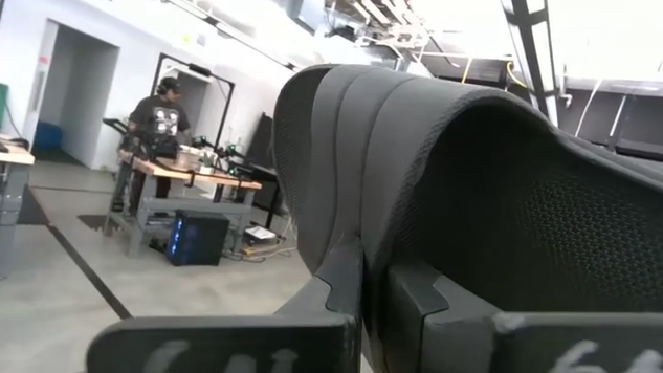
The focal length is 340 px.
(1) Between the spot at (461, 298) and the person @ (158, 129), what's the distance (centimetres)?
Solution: 363.7 cm.
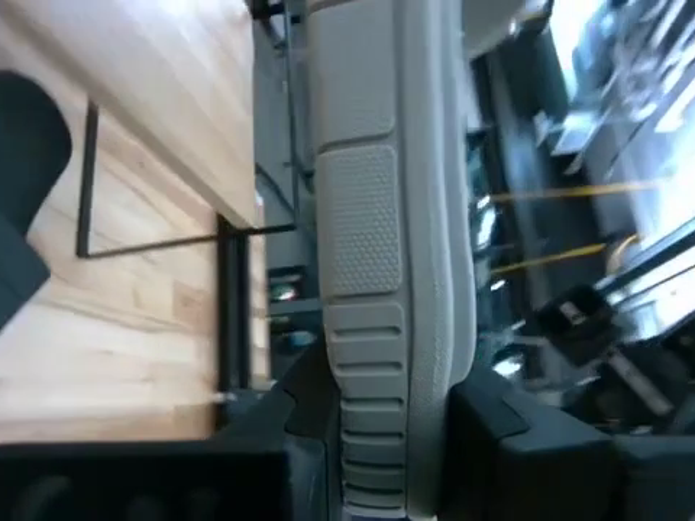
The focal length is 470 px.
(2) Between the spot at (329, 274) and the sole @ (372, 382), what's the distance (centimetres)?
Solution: 1.9 cm.
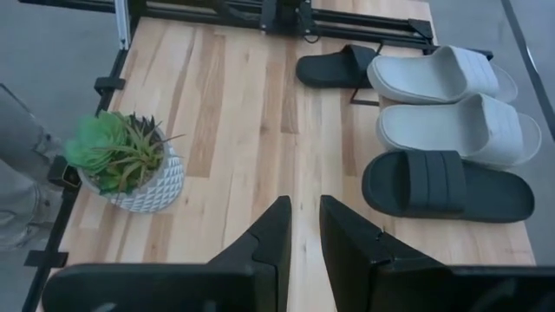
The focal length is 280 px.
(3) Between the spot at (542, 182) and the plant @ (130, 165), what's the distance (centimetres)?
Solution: 210.8 cm.
